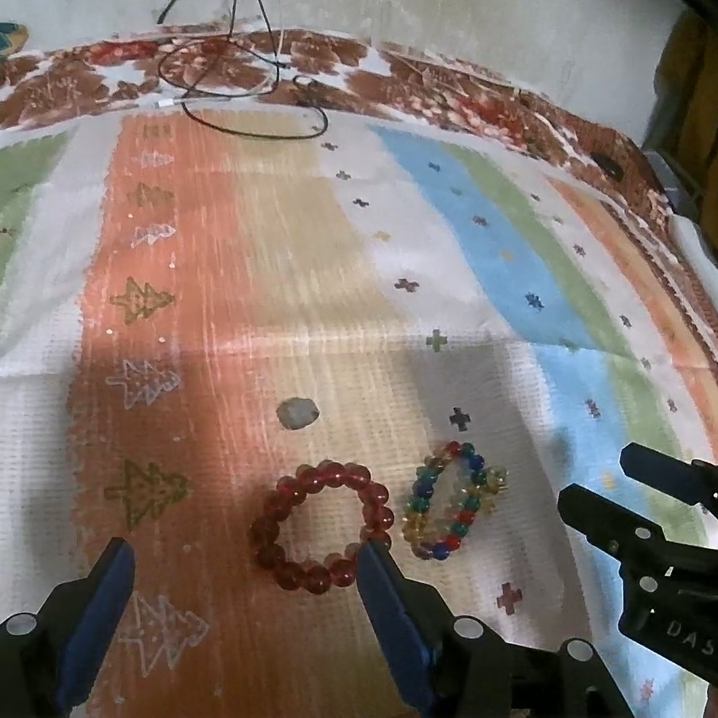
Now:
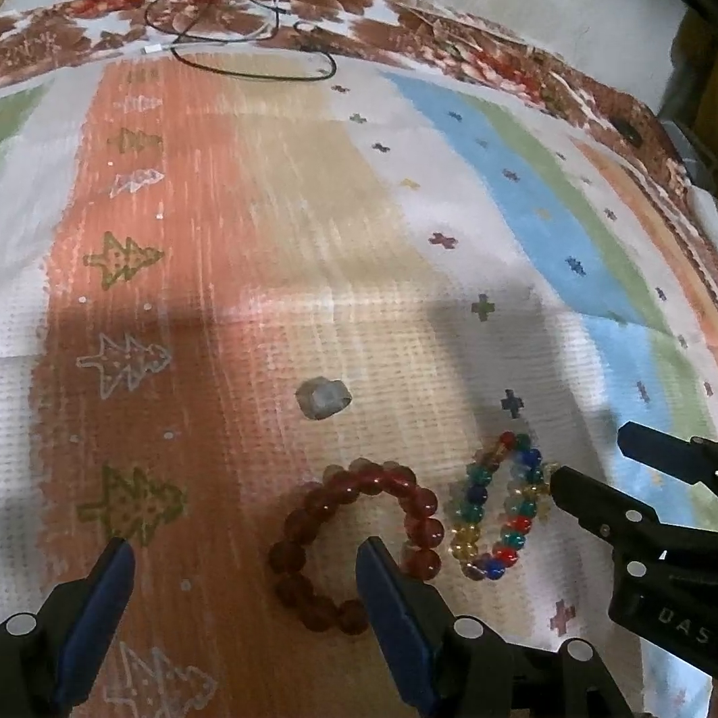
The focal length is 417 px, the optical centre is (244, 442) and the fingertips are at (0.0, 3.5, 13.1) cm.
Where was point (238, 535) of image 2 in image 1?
[229, 514]
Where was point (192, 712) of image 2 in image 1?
[188, 649]
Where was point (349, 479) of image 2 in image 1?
[316, 475]
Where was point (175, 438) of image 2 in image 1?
[182, 441]
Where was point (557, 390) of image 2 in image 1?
[503, 408]
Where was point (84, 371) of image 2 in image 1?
[111, 387]
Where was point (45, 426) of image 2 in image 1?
[80, 428]
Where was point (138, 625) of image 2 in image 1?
[148, 578]
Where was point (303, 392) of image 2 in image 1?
[282, 409]
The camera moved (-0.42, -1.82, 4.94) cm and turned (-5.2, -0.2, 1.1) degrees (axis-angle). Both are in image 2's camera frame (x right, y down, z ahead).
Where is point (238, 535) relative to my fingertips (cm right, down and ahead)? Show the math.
Match in image 1: (229, 514)
Lens distortion: small
Corrected for the turn = (229, 514) rotated by (5.2, 0.2, -1.1) degrees = (232, 476)
Disparity in y = 476 - 535 = -59 px
Pixels from centre = 476 - 442 = 34 px
Depth = (focal length × move down - pixels from centre × move ahead) / disparity = (417 × (-1.82) - 34 × 4.94) / (-59) = (-758.94 - 167.96) / (-59) = -926.9 / (-59) = 15.7 cm
Right of the camera = (x - centre x) × depth / focal length = (238 - 244) × 15.7 / 417 = -0.2 cm
Down from the camera = (y - centre y) × depth / focal length = (535 - 442) × 15.7 / 417 = 3.5 cm
Offset = (right, down, depth) - fingertips = (-0.2, 3.5, 15.7) - (0.0, 3.5, 13.1) = (-0.2, 0.0, 2.6) cm
Between the fingers? no
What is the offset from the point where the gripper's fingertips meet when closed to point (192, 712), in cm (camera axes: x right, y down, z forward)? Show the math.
Match in image 1: (188, 649)
Lens distortion: too large to triangulate
Estimated depth ≈ 12.5 cm
Right of the camera ≈ -1.8 cm
Down from the camera ≈ 9.7 cm
Offset = (right, down, depth) - fingertips = (-1.8, 9.7, 12.5) - (0.0, 3.5, 13.1) = (-1.8, 6.2, -0.6) cm
Between the fingers? no
